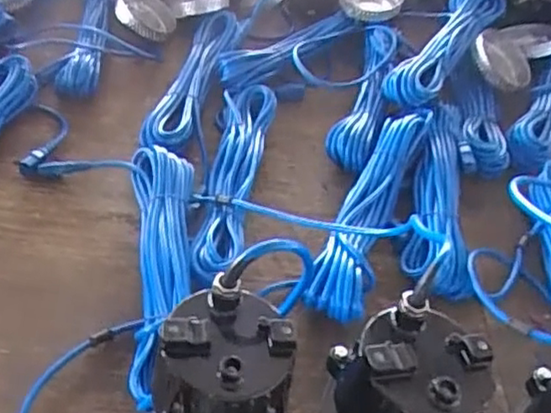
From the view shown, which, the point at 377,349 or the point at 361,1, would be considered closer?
the point at 377,349

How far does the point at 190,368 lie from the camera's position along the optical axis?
1.371 feet

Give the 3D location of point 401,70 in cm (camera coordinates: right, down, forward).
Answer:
(17.9, -19.7, 95.0)

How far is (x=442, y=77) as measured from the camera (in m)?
0.952

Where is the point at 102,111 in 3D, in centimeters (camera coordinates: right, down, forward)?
(-24.2, -13.3, 88.6)

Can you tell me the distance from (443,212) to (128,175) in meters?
0.384

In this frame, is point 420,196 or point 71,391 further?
point 420,196

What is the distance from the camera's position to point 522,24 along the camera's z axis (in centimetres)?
114.2

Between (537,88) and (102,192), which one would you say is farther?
(537,88)

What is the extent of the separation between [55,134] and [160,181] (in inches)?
7.56

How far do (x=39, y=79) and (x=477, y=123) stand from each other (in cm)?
62.5

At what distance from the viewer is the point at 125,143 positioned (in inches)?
34.22

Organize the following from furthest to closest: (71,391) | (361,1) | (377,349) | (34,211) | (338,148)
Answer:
(361,1), (338,148), (34,211), (71,391), (377,349)

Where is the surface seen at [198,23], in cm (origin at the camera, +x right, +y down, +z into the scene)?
(-12.3, -29.6, 102.8)

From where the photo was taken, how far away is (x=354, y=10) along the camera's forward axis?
1065 mm

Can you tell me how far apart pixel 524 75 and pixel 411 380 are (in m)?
0.740

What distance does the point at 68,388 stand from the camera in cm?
62.2

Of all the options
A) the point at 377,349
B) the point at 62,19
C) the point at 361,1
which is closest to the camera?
the point at 377,349

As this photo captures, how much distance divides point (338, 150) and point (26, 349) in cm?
46.3

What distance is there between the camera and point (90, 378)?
0.632 m

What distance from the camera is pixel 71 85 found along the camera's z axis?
0.914 m

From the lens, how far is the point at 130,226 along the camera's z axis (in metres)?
0.775

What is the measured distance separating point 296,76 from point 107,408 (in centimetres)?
55.8
